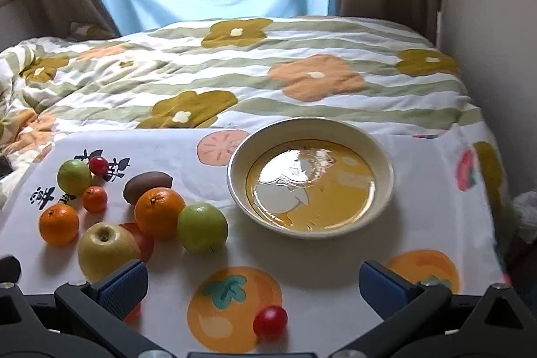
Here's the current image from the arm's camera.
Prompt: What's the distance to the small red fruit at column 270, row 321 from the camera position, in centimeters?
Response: 27.8 cm.

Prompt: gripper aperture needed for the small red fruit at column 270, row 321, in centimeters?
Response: 3.1 cm.

